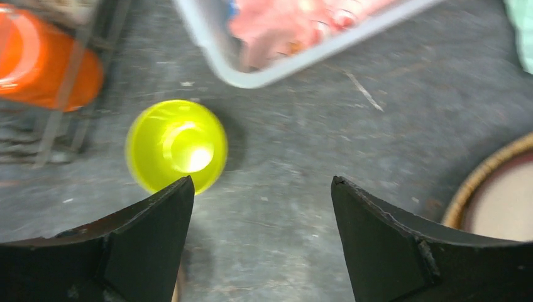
Quick one: lateral offset from the jaws to the orange mug? left by 0.202 m
how far ahead of the gripper tips is the lime-green bowl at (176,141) along its axis about 0.148 m
You're trying to reach the lime-green bowl. Move left or right? left
fingertips to the orange mug, forward component along the tool axis only? about 0.143 m
